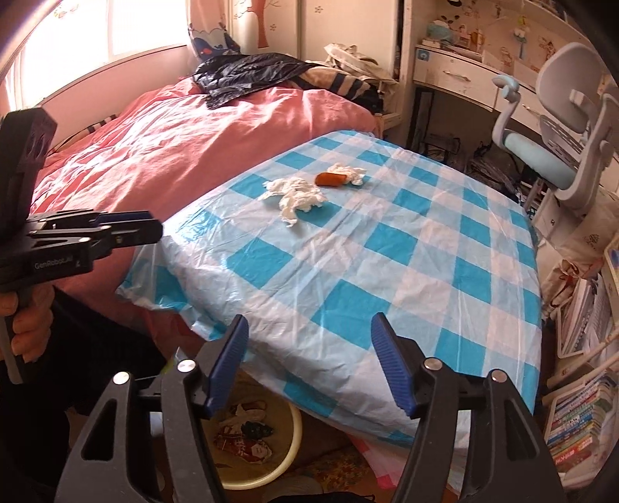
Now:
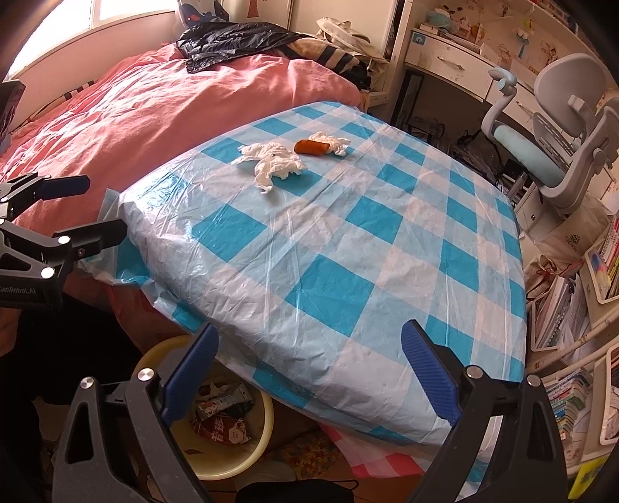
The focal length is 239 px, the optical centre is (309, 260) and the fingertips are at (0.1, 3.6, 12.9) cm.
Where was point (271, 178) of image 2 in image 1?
[295, 212]
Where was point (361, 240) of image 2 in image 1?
[379, 264]
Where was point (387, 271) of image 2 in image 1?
[402, 291]
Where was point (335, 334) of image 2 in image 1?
[355, 348]
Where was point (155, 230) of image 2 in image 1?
[193, 262]
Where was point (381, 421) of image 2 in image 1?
[398, 426]
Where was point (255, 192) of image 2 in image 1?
[282, 226]
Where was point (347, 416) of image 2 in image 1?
[367, 421]
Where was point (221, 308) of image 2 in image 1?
[255, 328]
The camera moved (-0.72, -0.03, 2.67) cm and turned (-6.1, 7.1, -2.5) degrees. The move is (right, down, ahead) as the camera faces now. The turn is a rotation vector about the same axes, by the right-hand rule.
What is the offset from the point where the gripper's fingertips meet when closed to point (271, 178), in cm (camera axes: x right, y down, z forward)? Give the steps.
Match in image 1: (295, 212)
Lens distortion: small
Corrected for the turn = (295, 212) rotated by (6.1, -7.1, 2.5) degrees = (267, 183)
Disparity in y = 183 - 178 = 5 px, too small to triangulate
Depth ~ 26.3 cm
Right of the camera ~ -4.4 cm
Down from the camera ~ -9.4 cm
From the fingertips = (right, down, depth) - fingertips = (-4.4, -9.4, 26.3) - (0.1, 3.6, 12.9) = (-4.5, -13.0, 13.4) cm
Between the fingers? no
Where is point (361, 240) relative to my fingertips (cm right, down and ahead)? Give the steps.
Match in image 1: (379, 264)
Lens distortion: too large to triangulate
Depth ~ 22.5 cm
Right of the camera = (x - centre x) * depth / focal length = (361 - 309) * 22.5 / 239 = 4.9 cm
Down from the camera = (y - centre y) * depth / focal length = (240 - 260) * 22.5 / 239 = -1.9 cm
From the fingertips = (right, down, depth) - fingertips = (4.9, -1.9, 22.5) - (0.1, 3.6, 12.9) = (4.8, -5.5, 9.6) cm
Between the fingers? no
